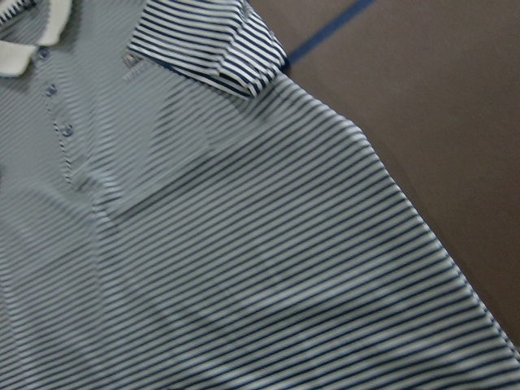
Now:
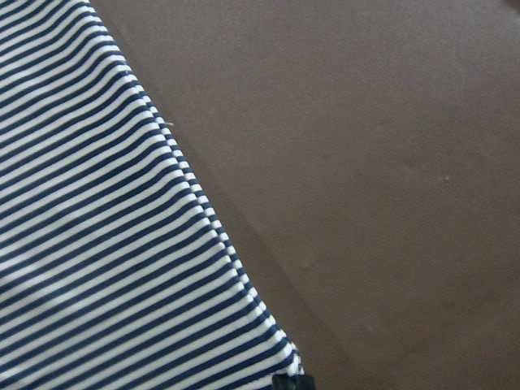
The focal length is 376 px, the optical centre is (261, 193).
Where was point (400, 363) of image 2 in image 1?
out of view
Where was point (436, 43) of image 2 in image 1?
out of view
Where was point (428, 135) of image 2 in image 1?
out of view
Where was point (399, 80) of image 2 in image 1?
out of view
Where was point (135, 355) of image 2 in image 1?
out of view
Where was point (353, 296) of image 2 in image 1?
out of view
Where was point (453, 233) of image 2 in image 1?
out of view
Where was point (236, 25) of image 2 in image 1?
out of view
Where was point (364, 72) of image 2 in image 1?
out of view
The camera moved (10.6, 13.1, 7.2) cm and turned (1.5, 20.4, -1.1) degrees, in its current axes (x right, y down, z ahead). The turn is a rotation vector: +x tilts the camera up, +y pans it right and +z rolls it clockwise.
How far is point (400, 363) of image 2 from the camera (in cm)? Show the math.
In image 1: out of view, so can't triangulate
Depth by eye ≈ 15.7 cm
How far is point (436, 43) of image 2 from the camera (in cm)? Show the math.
In image 1: out of view, so can't triangulate
Depth by eye ≈ 18.1 cm
